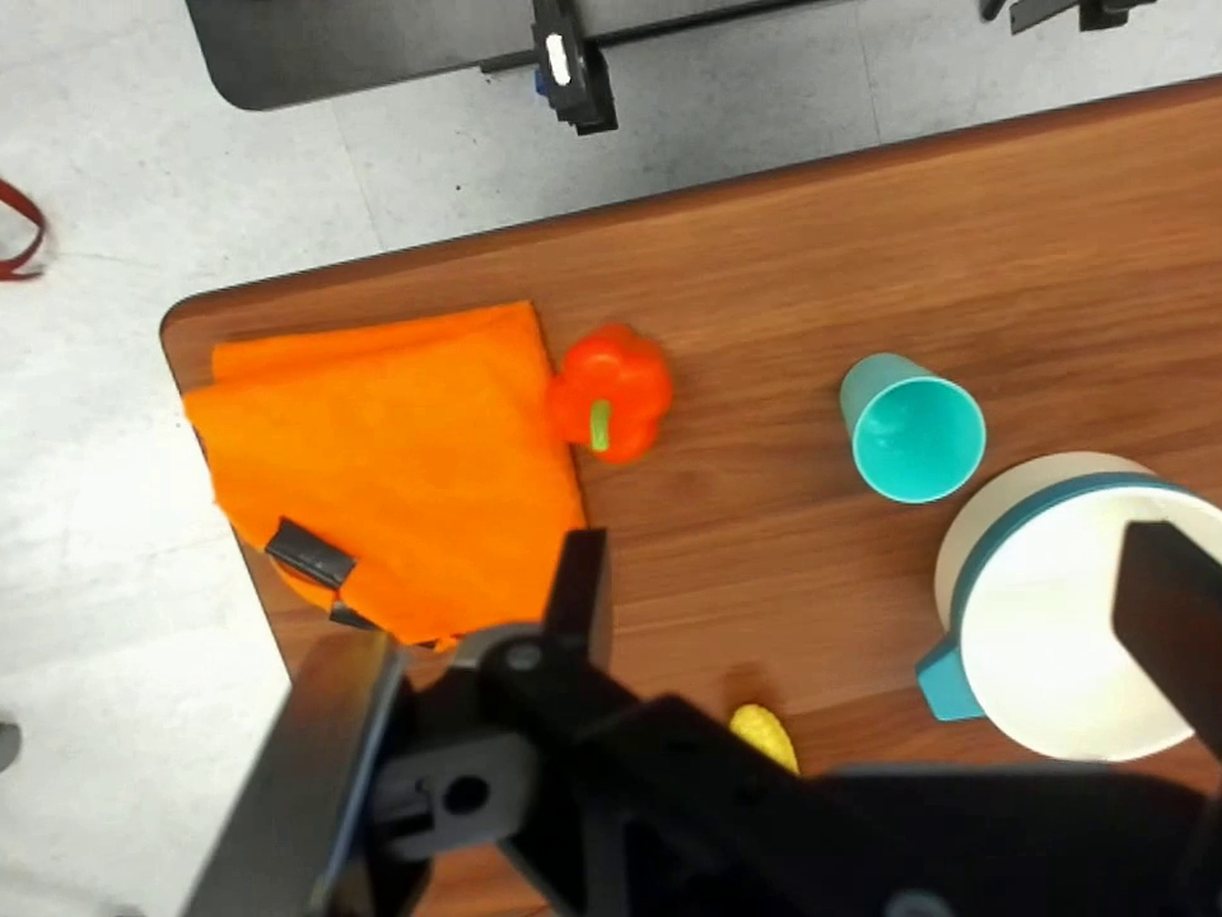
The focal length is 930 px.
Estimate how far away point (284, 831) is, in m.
0.086
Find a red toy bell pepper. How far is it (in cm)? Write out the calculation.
Location: (612, 383)
Edge pixels: (562, 366), (661, 416)
Size in pixels = √((661 - 562)² + (416 - 366)²) = 111 px
Actual size ≈ 4.3 cm
Distance from the camera = focal length × actual size / size in pixels = 930 × 4.3 / 111 = 36.0 cm
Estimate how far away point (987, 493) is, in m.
0.420
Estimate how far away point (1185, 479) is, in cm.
42.9
